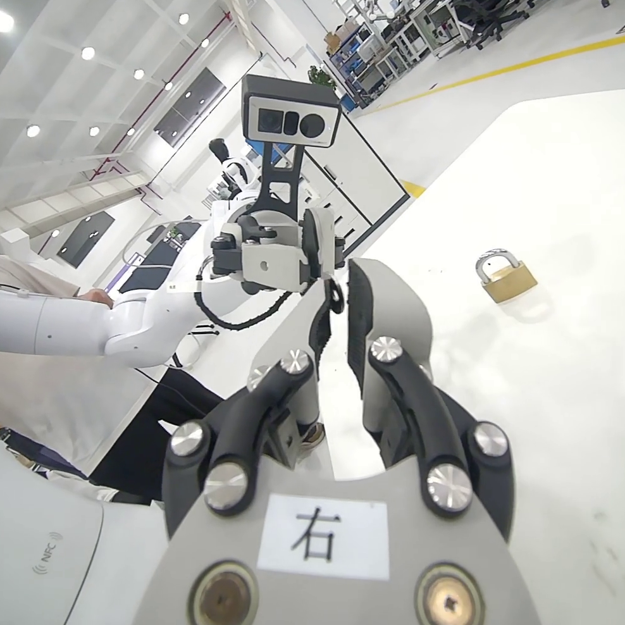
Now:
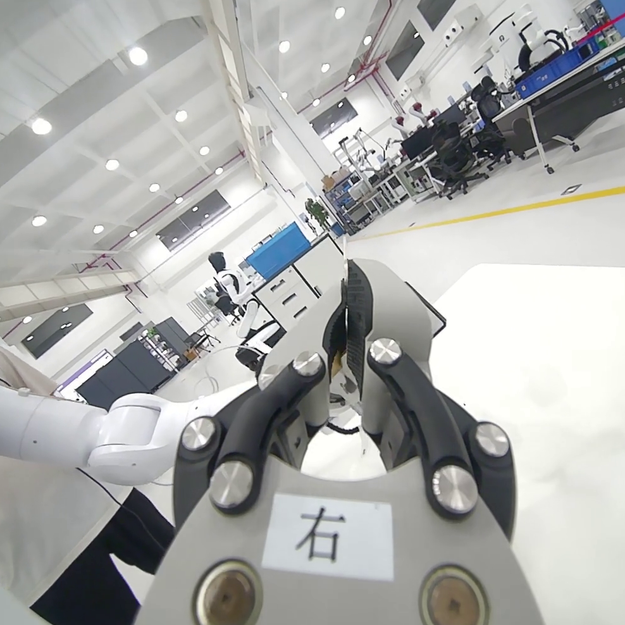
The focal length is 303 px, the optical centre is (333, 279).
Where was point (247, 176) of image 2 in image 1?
[238, 46]
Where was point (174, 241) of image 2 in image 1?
[175, 136]
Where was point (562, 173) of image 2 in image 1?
[620, 6]
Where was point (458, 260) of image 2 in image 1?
[487, 124]
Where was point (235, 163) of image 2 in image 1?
[222, 30]
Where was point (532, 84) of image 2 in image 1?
out of view
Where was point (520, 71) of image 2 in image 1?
out of view
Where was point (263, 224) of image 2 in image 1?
hidden
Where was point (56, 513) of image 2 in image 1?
[100, 394]
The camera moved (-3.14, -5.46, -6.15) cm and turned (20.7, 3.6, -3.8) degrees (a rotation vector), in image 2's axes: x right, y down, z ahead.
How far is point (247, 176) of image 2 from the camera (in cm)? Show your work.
Same point in image 1: (238, 46)
Lens distortion: too large to triangulate
Estimated depth ~ 668.3 cm
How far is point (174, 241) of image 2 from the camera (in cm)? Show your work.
Same point in image 1: (175, 136)
Lens distortion: too large to triangulate
Estimated depth ~ 650.4 cm
